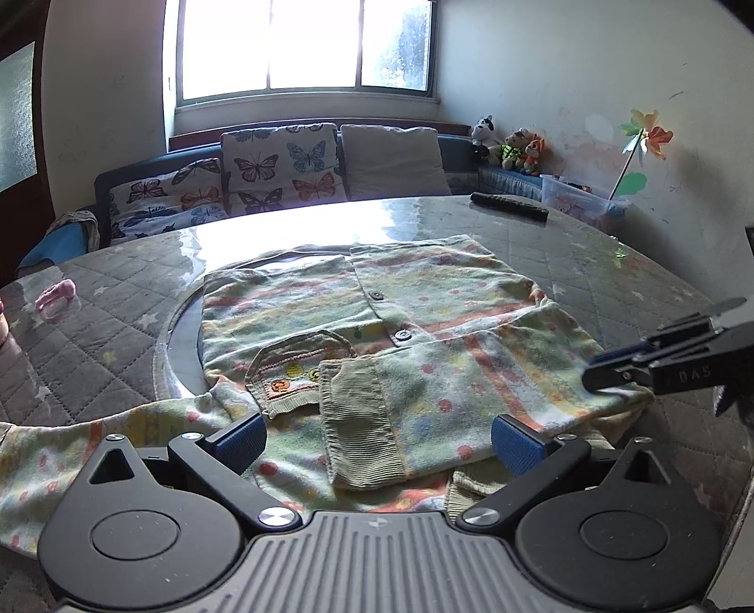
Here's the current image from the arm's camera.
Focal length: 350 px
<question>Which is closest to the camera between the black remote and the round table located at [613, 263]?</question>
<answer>The round table, I think.</answer>
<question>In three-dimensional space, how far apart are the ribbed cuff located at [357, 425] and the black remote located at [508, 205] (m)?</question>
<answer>That's roughly 0.606 metres.</answer>
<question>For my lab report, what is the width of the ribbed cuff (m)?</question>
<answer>About 0.038 metres.</answer>
